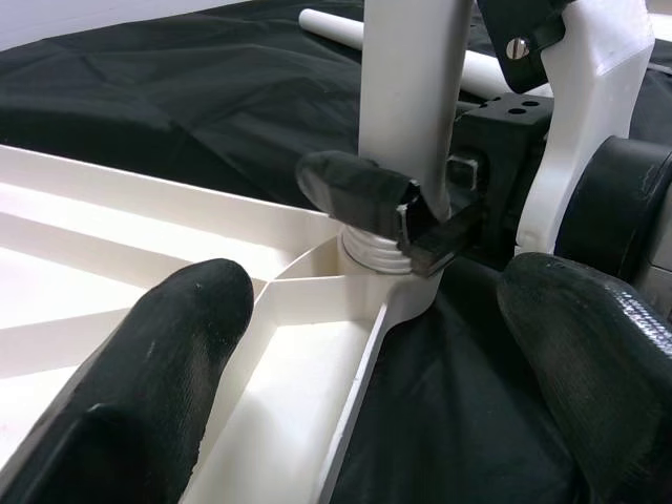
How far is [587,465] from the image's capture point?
0.228ft

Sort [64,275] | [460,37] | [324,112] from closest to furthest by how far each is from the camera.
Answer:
[460,37], [64,275], [324,112]

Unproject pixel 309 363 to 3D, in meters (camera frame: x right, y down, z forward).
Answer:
(-0.012, 0.047, 0.176)

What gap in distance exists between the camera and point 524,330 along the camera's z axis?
0.090 m

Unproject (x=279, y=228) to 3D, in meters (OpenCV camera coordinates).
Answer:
(-0.031, -0.012, 0.225)

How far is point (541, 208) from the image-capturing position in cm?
12.5

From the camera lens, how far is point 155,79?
374mm

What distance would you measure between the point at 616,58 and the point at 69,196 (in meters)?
0.281

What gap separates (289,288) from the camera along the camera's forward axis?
182mm

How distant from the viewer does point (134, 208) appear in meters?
0.249

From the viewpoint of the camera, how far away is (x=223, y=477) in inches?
5.93

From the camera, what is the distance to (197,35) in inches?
18.66

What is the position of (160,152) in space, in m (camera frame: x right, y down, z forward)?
(-0.125, -0.068, 0.299)

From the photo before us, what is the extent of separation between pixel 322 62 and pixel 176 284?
0.404m

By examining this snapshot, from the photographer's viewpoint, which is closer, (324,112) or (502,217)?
(502,217)

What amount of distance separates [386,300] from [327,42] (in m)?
0.389

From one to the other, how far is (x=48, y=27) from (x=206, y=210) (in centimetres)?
35.9

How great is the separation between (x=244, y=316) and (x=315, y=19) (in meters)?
0.477

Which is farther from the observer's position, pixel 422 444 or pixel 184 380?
pixel 422 444

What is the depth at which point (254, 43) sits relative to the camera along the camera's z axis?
1.532 ft

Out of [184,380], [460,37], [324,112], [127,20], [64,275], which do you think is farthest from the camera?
[127,20]

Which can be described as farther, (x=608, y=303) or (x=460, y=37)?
(x=460, y=37)

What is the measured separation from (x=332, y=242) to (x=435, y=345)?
70 millimetres
